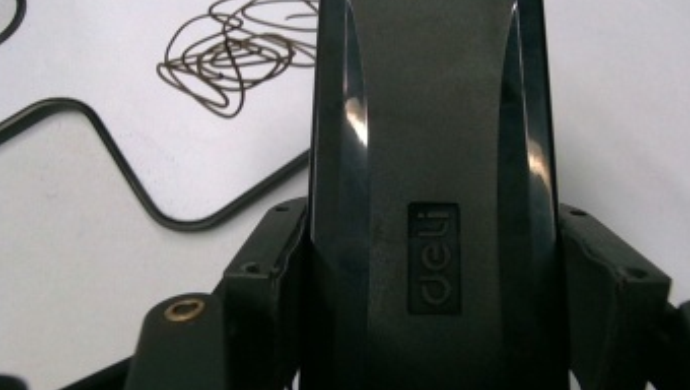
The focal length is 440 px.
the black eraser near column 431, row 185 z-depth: 7.6 centimeters
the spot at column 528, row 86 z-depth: 7.8 centimeters
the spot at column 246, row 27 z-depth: 18.2 centimeters
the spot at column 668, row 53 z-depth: 16.3 centimeters
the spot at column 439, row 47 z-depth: 8.1 centimeters
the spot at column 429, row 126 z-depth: 7.8 centimeters
